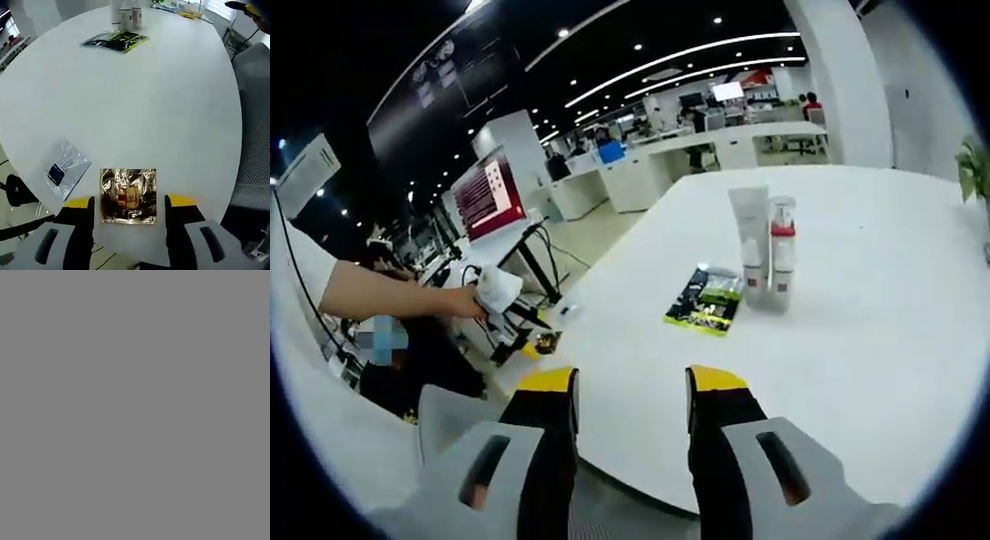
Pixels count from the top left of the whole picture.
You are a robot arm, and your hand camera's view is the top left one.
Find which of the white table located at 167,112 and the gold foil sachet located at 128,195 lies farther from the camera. The white table is deeper.
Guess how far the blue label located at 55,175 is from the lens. Roughly 12.1 cm from the viewpoint.
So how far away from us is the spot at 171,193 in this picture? I'd say 11.8 cm.
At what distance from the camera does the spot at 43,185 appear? About 11.4 cm.
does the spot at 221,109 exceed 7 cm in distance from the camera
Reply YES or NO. YES
